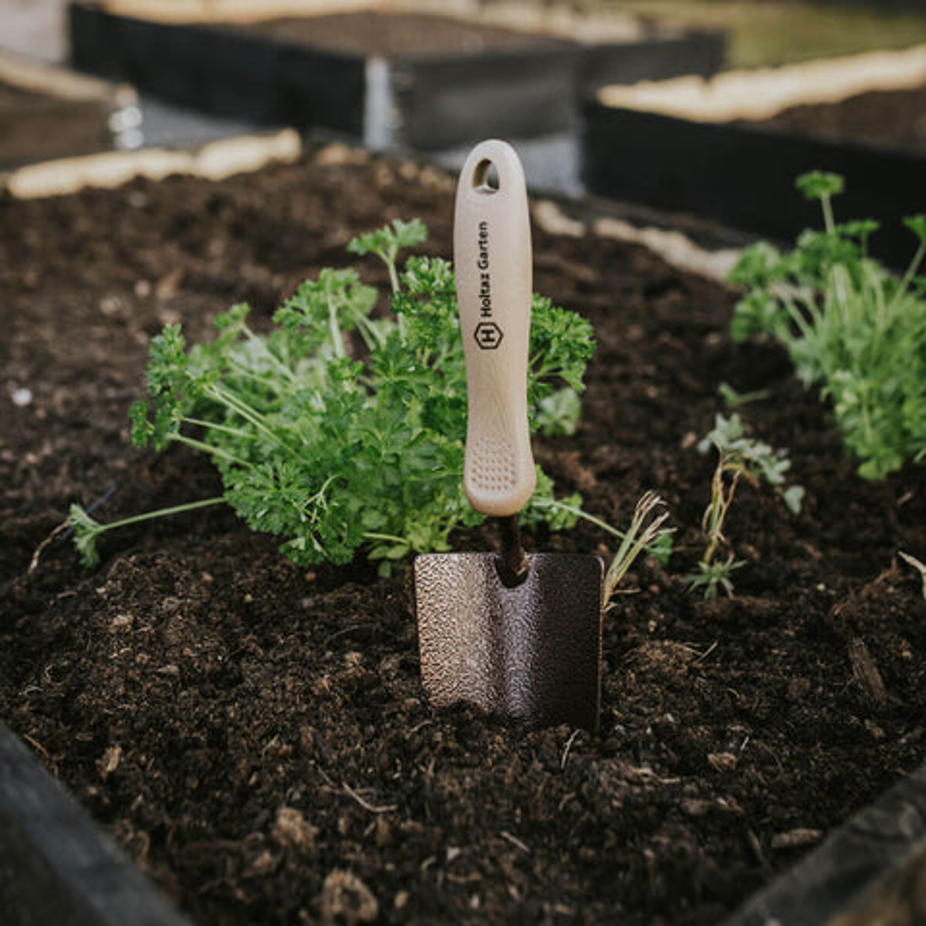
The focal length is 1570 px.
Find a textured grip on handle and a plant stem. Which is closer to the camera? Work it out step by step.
Textured grip on handle: pixel (496, 326), depth ~ 59.6 cm
Plant stem: pixel (163, 512), depth ~ 73.1 cm
Depths: 59.6 < 73.1
Closer: textured grip on handle
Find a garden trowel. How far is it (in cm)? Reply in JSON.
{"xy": [502, 593], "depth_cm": 69.4}
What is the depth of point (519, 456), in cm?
62.0
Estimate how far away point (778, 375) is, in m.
0.991
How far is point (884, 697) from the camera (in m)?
0.694
